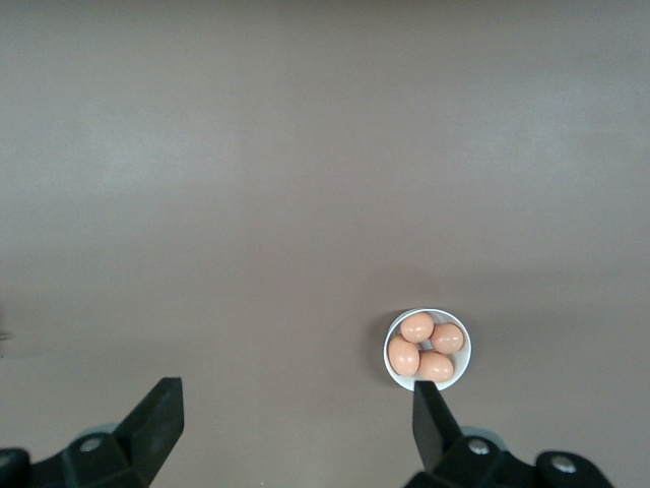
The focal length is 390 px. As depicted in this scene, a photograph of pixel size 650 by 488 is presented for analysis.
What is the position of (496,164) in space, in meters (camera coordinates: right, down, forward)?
(0.234, -0.113, 0.544)

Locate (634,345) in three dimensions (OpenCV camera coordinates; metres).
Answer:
(0.456, 0.148, 0.578)

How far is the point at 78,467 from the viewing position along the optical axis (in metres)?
0.097

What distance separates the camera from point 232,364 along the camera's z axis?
0.575 meters

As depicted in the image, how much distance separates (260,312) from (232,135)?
0.821ft

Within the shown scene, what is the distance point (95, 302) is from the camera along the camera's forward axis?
562 mm

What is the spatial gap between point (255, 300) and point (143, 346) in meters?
0.179

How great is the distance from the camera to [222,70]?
525mm

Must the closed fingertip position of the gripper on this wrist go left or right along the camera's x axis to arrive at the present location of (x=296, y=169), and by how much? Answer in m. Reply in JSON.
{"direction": "left", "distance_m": 0.033}

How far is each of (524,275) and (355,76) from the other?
0.366 m

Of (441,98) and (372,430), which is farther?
(372,430)

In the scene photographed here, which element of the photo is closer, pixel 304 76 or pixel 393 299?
pixel 304 76

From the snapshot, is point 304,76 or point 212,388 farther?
point 212,388

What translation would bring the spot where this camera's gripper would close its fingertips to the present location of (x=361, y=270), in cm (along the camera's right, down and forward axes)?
(5.8, -2.4, 39.6)

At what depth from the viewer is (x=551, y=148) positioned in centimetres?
54.2

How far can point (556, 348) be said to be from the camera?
57.7 cm

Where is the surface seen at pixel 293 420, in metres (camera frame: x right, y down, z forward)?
(-0.052, 0.262, 0.587)

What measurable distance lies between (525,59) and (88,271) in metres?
0.675

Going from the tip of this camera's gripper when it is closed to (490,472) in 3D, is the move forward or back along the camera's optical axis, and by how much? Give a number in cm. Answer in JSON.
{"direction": "back", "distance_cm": 6.9}

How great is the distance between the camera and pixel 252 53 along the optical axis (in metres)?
0.523

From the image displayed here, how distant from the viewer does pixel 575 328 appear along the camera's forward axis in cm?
57.4

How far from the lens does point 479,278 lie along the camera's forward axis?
0.563m

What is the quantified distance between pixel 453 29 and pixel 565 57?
0.517 ft

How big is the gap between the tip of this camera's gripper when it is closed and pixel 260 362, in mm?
435

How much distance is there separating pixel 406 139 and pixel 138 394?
537mm
